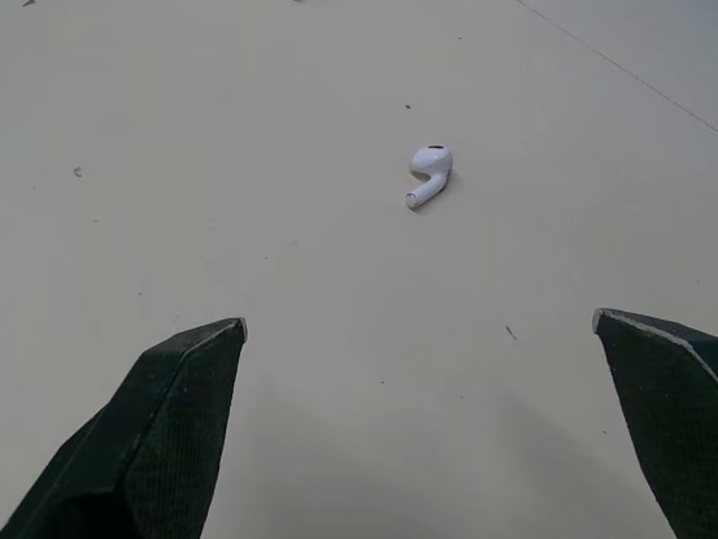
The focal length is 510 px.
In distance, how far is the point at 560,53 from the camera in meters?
0.278

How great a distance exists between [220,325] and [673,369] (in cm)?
7.8

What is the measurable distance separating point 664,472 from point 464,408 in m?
0.075

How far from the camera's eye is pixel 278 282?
6.99 inches

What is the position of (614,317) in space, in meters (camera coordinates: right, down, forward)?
(0.049, 0.009, 0.095)

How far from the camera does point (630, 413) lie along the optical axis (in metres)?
0.087

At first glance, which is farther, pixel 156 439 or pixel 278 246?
pixel 278 246

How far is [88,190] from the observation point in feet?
0.627

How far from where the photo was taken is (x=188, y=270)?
177 millimetres

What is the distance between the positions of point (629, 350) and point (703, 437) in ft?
0.075

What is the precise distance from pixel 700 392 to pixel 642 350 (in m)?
0.016

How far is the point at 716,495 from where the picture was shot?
0.210 feet

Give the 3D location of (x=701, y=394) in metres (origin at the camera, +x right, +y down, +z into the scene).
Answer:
(0.048, 0.017, 0.068)

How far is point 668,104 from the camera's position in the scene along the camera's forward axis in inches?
10.47

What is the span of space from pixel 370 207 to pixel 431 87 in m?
0.082

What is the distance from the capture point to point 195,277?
0.175 m

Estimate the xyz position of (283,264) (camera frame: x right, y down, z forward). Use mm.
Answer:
(-27, -2, 183)

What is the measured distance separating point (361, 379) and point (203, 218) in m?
0.086

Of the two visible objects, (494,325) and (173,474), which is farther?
(494,325)

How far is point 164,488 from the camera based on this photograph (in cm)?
6.5

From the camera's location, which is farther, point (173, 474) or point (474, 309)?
point (474, 309)
